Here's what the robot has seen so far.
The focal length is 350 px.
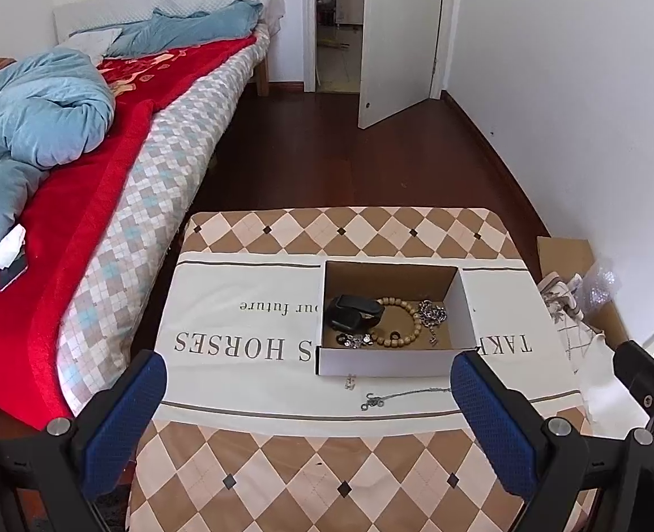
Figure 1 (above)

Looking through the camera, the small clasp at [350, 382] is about 0.397 m away.
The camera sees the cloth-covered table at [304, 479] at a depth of 0.319 m.
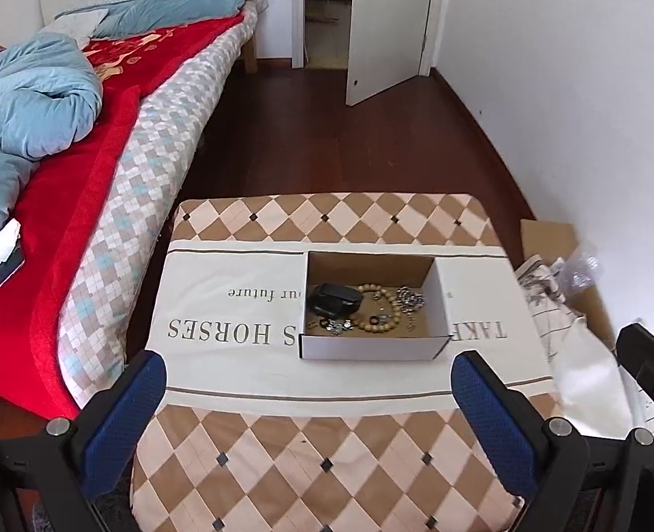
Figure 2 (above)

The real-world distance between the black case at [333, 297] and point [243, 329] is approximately 0.131 m.
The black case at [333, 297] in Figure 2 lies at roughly 0.440 m from the camera.
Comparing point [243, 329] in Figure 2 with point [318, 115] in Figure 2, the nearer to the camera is point [243, 329] in Figure 2.
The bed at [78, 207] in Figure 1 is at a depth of 0.519 m.
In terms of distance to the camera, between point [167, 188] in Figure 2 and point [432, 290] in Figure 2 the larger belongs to point [167, 188] in Figure 2.
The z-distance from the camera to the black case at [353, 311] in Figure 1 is 0.413 m.
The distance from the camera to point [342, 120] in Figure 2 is 1.637 m.
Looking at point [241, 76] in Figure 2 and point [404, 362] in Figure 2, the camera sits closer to point [404, 362] in Figure 2.
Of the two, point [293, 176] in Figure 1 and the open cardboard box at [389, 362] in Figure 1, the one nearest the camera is the open cardboard box at [389, 362] in Figure 1.
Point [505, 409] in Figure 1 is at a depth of 0.076 m.
